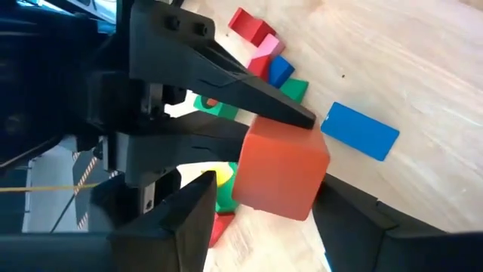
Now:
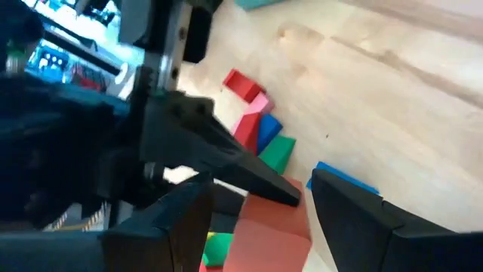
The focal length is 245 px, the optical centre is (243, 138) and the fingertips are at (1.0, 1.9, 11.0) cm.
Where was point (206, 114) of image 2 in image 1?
[206, 36]
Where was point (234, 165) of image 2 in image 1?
[238, 81]
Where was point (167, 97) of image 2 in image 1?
[155, 3]
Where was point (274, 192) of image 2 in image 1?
[284, 112]
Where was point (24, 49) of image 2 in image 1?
out of view
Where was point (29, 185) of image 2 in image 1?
[5, 105]
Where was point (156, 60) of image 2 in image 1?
out of view
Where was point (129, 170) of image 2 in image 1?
[122, 97]
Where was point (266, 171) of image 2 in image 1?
[275, 92]
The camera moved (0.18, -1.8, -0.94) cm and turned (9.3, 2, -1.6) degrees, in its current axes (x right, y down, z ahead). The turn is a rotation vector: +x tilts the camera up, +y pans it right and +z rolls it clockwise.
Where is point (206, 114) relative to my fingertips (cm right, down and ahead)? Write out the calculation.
Same point in image 1: (206, 36)
Lens distortion: small
Without the rotation = (206, 36) rotated by (-9.3, -2, 1.6) degrees = (202, 79)
Disparity in y = 79 − 114 = -35 px
Pixels from centre = 79 − 138 = -59 px
Depth = (focal length × move down − pixels from centre × move ahead) / disparity = (245 × (-1.8) − (-59) × (-0.94)) / (-35) = (-441 − 55.46) / (-35) = -496.46 / (-35) = 14.2 cm
Right of the camera = (x − centre x) × depth / focal length = (206 − 243) × 14.2 / 245 = -2.1 cm
Down from the camera = (y − centre y) × depth / focal length = (114 − 138) × 14.2 / 245 = -1.4 cm
From the fingertips = (right, down, depth) − fingertips = (-2.1, -1.4, 14.2) − (1.0, 1.9, 11.0) = (-3.1, -3.3, 3.2) cm
If I closed now, would that point be between the fingertips? no
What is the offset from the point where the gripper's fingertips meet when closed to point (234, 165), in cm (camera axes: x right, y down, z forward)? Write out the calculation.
Same point in image 1: (238, 81)
Lens distortion: small
Without the rotation = (238, 81) rotated by (-9.3, -2, 1.6) degrees = (231, 121)
Disparity in y = 121 − 165 = -44 px
Pixels from centre = 121 − 138 = -17 px
Depth = (focal length × move down − pixels from centre × move ahead) / disparity = (245 × (-1.8) − (-17) × (-0.94)) / (-44) = (-441 − 15.98) / (-44) = -456.98 / (-44) = 10.4 cm
Right of the camera = (x − centre x) × depth / focal length = (234 − 243) × 10.4 / 245 = -0.4 cm
Down from the camera = (y − centre y) × depth / focal length = (165 − 138) × 10.4 / 245 = 1.1 cm
From the fingertips = (right, down, depth) − fingertips = (-0.4, 1.1, 10.4) − (1.0, 1.9, 11.0) = (-1.4, -0.8, -0.6) cm
If I closed now, would that point be between the fingertips? yes
